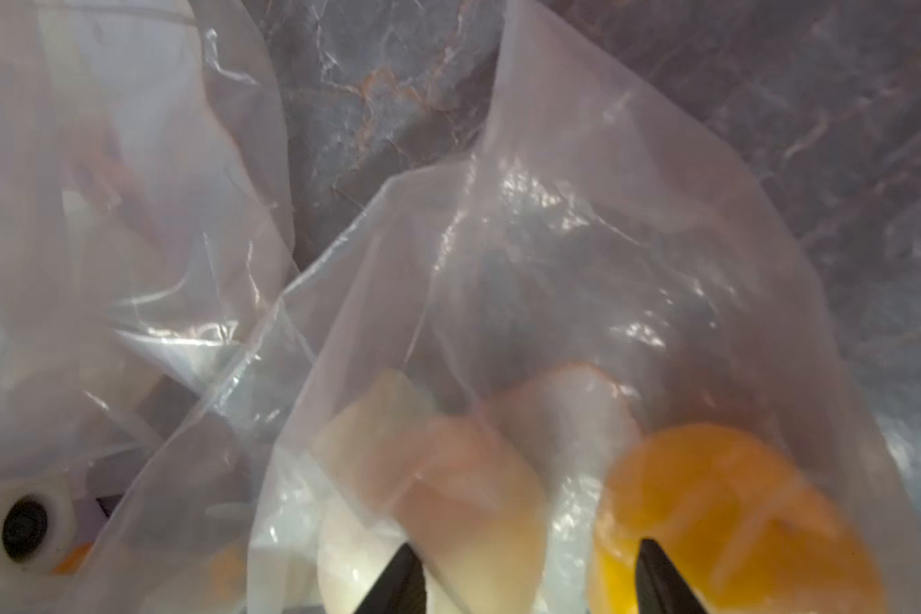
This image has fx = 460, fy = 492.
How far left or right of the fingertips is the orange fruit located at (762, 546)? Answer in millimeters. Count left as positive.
-52
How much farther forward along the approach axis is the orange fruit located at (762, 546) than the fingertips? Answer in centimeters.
0.7
